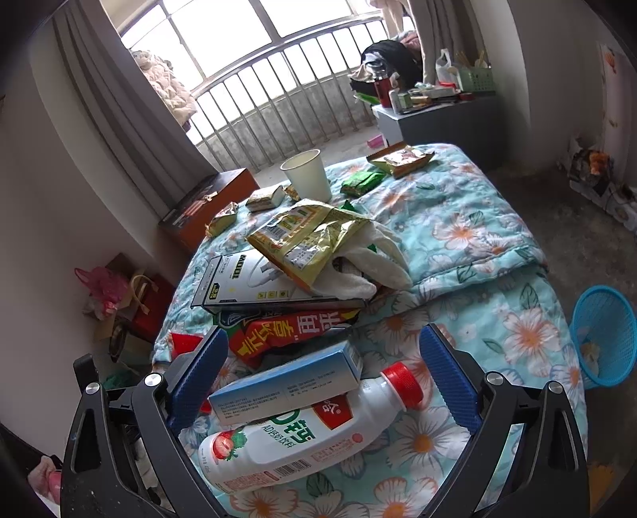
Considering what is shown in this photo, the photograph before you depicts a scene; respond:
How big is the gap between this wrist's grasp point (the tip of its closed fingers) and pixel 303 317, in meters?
0.11

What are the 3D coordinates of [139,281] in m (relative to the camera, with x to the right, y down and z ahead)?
(-0.970, 0.099, 1.006)

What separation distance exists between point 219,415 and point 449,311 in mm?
234

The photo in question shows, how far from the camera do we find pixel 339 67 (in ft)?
5.30

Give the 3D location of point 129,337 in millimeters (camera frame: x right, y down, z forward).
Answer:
(-1063, 405, 966)

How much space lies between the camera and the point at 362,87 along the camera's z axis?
1.36 m

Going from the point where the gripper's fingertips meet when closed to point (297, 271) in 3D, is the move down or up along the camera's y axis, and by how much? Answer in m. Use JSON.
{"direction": "up", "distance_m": 0.029}

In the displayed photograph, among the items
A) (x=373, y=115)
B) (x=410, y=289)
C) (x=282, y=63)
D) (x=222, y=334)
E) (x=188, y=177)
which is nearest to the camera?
(x=222, y=334)

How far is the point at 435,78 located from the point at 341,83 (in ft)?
3.70

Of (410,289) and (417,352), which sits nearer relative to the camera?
(417,352)

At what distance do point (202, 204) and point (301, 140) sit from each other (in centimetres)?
148.7

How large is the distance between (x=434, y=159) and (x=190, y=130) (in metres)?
2.38

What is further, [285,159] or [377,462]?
[285,159]

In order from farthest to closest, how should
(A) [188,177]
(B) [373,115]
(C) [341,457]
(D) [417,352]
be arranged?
(B) [373,115]
(A) [188,177]
(D) [417,352]
(C) [341,457]

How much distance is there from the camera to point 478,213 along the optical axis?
0.26 metres

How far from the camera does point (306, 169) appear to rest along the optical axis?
36.2cm

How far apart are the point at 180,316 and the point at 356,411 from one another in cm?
35.4

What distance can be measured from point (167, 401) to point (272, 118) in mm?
2343

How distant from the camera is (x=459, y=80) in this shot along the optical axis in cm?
75.8

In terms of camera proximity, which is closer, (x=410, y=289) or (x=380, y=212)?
(x=410, y=289)

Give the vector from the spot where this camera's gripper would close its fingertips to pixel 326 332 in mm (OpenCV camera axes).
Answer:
(-1, 30, 101)

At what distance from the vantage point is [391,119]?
87.3 centimetres

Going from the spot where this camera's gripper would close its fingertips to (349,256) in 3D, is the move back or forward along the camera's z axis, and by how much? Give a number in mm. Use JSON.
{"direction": "forward", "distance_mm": 98}

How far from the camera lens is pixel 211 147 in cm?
204.2

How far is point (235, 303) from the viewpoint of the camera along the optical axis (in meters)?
0.25

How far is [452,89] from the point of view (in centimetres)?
78.6

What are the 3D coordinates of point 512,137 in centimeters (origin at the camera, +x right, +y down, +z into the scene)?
(96.6, -64.3, 86.1)
